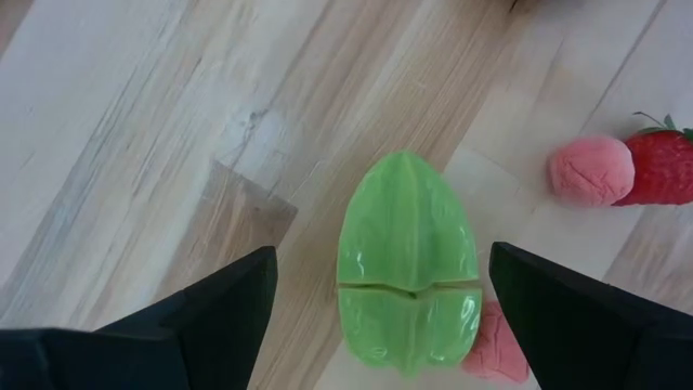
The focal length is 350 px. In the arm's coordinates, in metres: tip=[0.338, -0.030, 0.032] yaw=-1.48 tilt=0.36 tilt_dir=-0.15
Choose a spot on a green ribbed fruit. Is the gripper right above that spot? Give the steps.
Green ribbed fruit: pixel (408, 265)
Spot straight below the gripper: (379, 257)
Gap right in the image ≈ 0.009 m
Gap up in the image ≈ -0.002 m
Image right, in the arm's axes = (cos(yaw), sin(yaw)) = (cos(-1.48), sin(-1.48)) = (0.091, -0.996)
Image up, in the arm's axes = (-sin(yaw), cos(yaw)) = (0.996, 0.091)
Move = gap right × image right + gap up × image up = 0.009 × (0.091, -0.996) + (-0.002) × (0.996, 0.091) = (-0.001, -0.009) m
Goal = tip + move = (0.338, -0.030) + (-0.001, -0.009) = (0.337, -0.039) m
Distance to move = √((-0.001)² + (-0.009)²) = 0.009 m
Lined up (within 0.02 m)? 0.009 < 0.02, so yes
